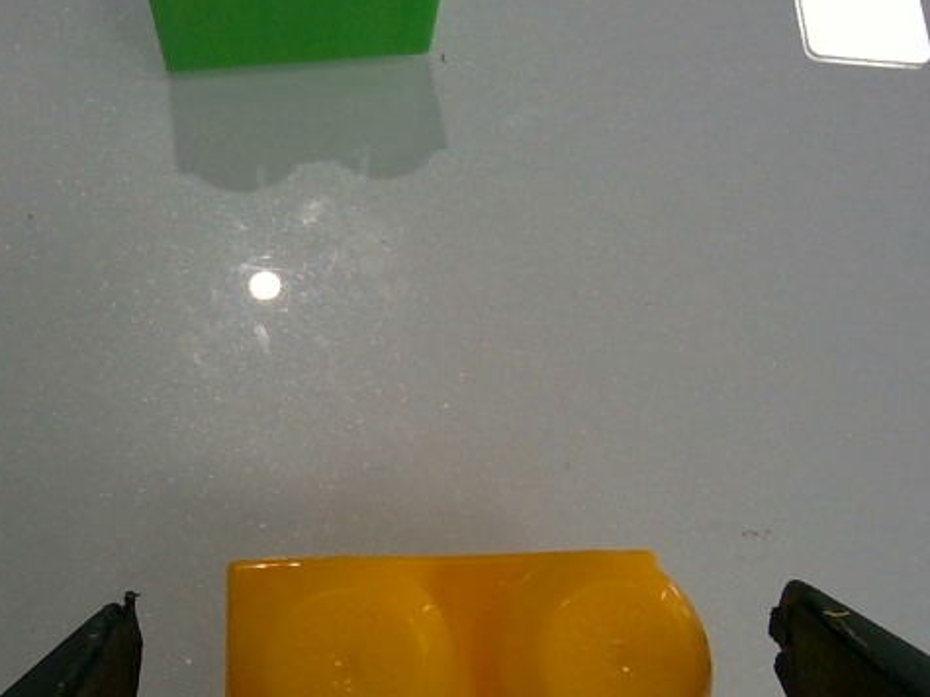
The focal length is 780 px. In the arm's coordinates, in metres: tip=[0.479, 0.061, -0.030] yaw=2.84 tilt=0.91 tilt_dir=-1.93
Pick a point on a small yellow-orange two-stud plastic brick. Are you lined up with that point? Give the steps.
Small yellow-orange two-stud plastic brick: at (465, 676)
Where the gripper would land, going straight down: (434, 590)
Offset right in the image ~ 0.003 m
Offset up in the image ~ -0.011 m
Image right, in the arm's axes = (cos(yaw), sin(yaw)) = (cos(2.84), sin(2.84)) = (-0.955, 0.297)
Image up, in the arm's axes = (-sin(yaw), cos(yaw)) = (-0.297, -0.955)
Move = offset right * image right + offset up * image up = 0.003 * (-0.955, 0.297) + (-0.011) * (-0.297, -0.955) = (0.000, 0.011) m
Target = tip + move = (0.479, 0.061) + (0.000, 0.011) = (0.479, 0.072) m
Length of the move = sqrt(0.000**2 + 0.011**2) = 0.011 m
Lined up (within 0.02 m)? 0.011 < 0.02, so yes
